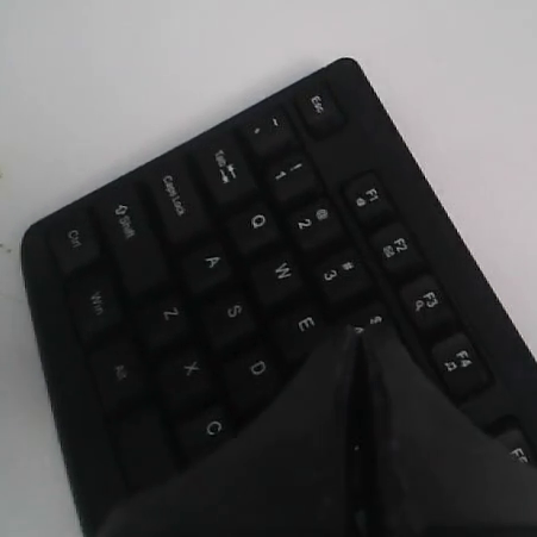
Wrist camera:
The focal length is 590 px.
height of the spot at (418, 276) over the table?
approx. 0.018 meters

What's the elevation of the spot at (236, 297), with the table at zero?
approx. 0.017 meters

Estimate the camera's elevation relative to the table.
approx. 0.198 meters

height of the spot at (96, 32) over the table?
approx. 0.000 meters

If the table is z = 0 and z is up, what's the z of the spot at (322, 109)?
approx. 0.016 meters

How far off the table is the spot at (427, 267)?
approx. 0.017 meters

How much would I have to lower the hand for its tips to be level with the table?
approx. 0.074 meters

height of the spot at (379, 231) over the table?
approx. 0.018 meters

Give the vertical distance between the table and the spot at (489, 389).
approx. 0.016 meters

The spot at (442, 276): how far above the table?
approx. 0.016 meters

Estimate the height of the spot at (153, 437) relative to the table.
approx. 0.017 meters

